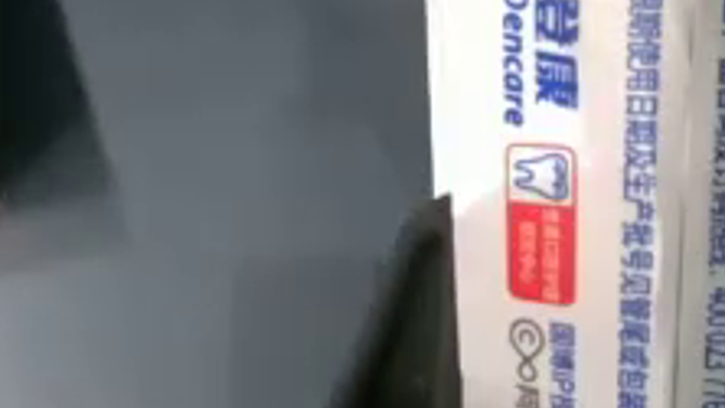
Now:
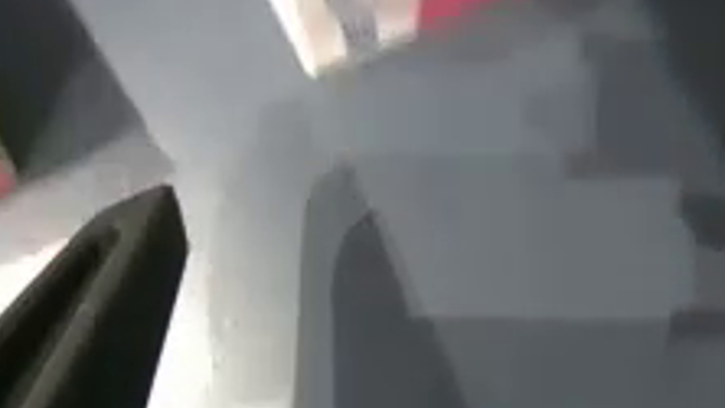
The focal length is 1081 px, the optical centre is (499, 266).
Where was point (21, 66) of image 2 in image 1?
[18, 108]
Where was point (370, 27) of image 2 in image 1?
hidden
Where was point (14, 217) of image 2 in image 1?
out of view
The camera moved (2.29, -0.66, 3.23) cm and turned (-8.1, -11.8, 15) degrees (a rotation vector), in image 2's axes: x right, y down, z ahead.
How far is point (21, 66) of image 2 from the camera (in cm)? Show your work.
In image 1: (18, 108)
Lens distortion: small
Corrected for the turn = (18, 108) rotated by (8.1, 11.8, -15) degrees = (214, 63)
Parallax in x = 214 - 21 = 193 px
Pixels from centre = 214 - 499 = -285 px
Depth = (focal length * move right - pixels from centre * move ahead) / parallax = (1081 * 2.29 - (-285) * 3.23) / 193 = (2475.49 - (-920.55)) / 193 = 3396.04 / 193 = 17.6 cm
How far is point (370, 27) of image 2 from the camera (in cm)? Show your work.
In image 1: hidden, so can't triangulate
Depth by eye ~ 16.6 cm
